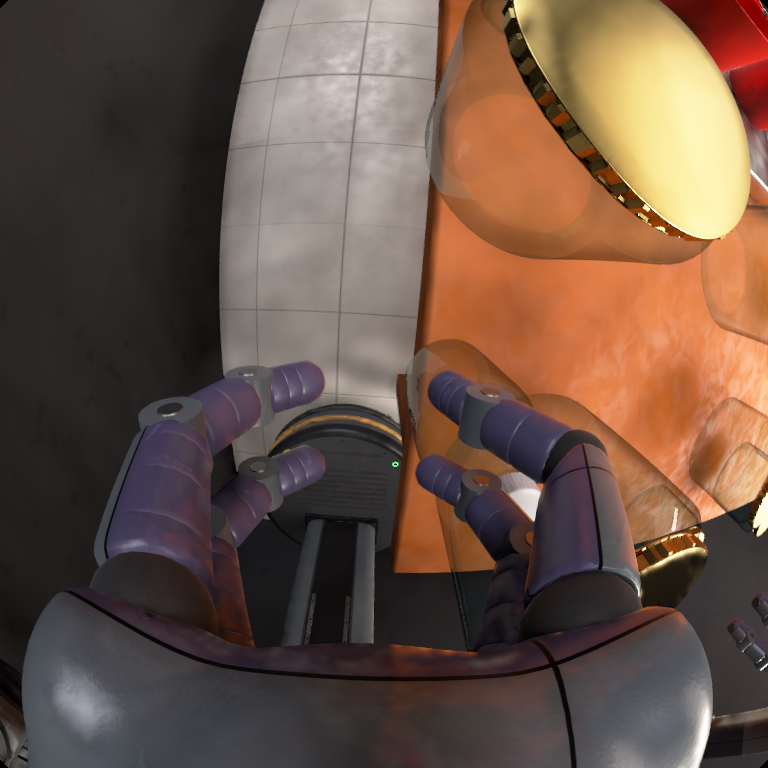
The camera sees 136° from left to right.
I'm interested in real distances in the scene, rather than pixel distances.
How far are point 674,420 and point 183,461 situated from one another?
64.2 cm

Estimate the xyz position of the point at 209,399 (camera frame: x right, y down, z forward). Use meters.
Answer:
(-0.055, 0.005, 0.092)

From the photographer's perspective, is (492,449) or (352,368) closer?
(492,449)

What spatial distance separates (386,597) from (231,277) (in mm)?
1321

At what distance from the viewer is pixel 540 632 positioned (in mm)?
35

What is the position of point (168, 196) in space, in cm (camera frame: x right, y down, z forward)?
(-57.0, -49.6, 62.3)

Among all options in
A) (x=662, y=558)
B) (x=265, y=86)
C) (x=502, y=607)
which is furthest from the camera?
(x=265, y=86)

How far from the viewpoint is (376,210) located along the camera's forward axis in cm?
95.8

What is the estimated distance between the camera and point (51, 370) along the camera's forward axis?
0.358 meters

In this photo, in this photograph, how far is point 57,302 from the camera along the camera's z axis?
0.355 meters

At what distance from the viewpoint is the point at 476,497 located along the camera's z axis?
12.9 cm

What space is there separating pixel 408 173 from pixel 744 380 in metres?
1.105

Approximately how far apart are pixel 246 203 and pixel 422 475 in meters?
1.141

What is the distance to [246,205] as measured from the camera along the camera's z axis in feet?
3.067

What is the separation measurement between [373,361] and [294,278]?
40.0cm

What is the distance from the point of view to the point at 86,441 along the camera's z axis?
455 mm

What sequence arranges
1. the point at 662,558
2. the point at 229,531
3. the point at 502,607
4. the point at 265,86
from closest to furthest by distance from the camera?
the point at 502,607, the point at 229,531, the point at 662,558, the point at 265,86

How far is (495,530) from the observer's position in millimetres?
111

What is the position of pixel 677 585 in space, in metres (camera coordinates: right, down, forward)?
(0.256, 0.176, 0.159)

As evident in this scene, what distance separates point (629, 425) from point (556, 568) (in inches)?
19.53

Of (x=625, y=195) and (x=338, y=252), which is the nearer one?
(x=625, y=195)

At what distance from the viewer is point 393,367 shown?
114.6 centimetres
